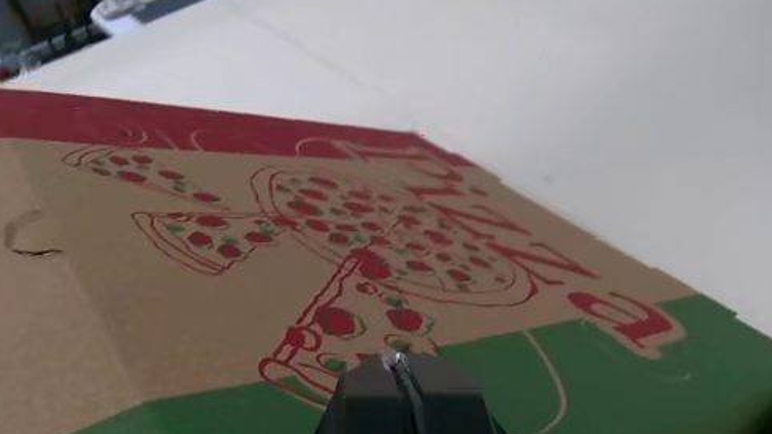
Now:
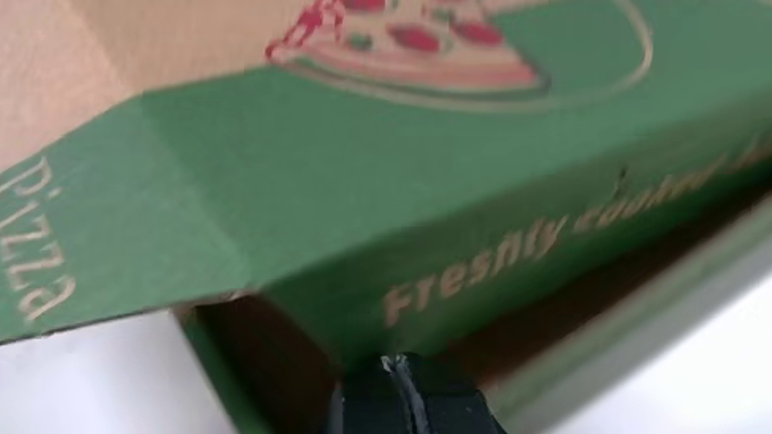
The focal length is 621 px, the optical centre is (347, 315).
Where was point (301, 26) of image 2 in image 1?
moved
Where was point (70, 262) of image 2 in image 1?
moved
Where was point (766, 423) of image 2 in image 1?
out of view
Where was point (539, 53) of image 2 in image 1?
out of view
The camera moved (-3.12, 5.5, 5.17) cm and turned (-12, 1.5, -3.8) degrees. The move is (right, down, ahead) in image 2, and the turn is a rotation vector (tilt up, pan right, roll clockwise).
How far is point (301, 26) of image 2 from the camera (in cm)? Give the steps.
Match in image 1: it moved, so can't triangulate
Depth: about 10.7 cm
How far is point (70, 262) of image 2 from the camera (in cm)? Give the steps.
Match in image 1: it moved, so can't triangulate
Depth: about 7.4 cm
